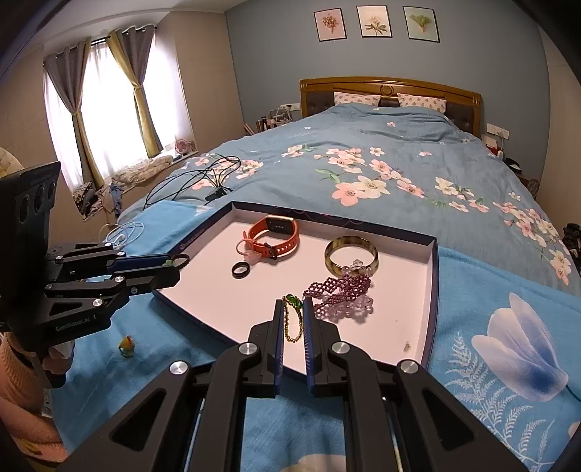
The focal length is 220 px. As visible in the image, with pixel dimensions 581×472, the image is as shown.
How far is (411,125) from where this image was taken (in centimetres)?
123.4

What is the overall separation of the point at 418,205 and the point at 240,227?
1.305 ft

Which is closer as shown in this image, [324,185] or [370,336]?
[370,336]

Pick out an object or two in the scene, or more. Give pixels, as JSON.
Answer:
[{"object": "pale pink ring", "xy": [246, 251]}]

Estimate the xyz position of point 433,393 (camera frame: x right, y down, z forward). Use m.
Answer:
(0.046, 0.047, 0.051)

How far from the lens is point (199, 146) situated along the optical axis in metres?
2.19

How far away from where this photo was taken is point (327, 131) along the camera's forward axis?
38.05 inches

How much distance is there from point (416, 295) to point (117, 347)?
337 mm

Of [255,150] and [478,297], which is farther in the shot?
[255,150]

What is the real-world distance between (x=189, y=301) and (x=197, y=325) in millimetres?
48

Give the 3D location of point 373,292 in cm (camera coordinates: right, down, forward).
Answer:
(8.3, 4.1, 21.2)

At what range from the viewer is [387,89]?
1.48m

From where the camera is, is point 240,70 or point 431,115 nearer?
point 431,115

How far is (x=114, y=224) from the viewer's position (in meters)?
1.53

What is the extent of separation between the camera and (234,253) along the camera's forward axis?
28.7 centimetres

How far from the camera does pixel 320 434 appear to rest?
0.12m

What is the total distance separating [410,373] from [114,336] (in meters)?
0.30

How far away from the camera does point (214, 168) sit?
3.098ft
